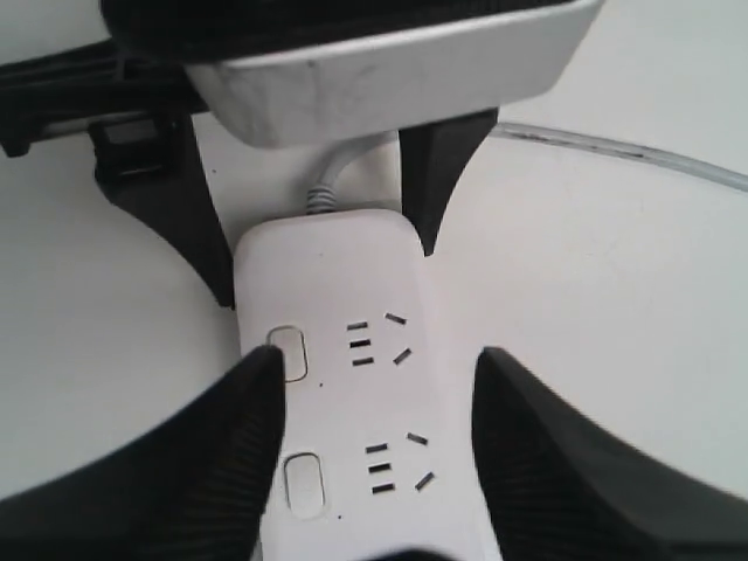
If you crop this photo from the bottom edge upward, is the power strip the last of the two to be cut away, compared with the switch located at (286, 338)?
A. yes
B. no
B.
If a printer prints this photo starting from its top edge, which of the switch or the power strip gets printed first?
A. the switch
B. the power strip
A.
